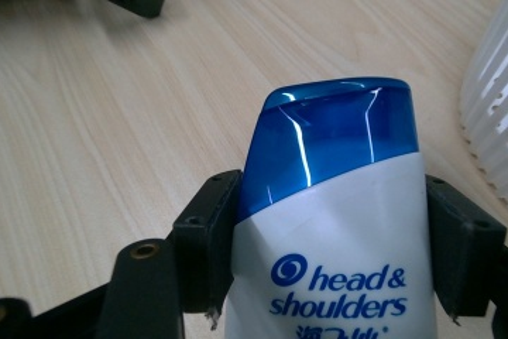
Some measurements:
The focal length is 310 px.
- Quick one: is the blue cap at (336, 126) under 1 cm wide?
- no
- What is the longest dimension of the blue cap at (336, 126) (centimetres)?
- about 4.7 cm
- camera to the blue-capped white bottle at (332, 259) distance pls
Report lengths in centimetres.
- about 7.4 cm
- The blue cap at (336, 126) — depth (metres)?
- about 0.078 m
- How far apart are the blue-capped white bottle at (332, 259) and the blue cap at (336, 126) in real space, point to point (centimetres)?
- about 3.3 cm
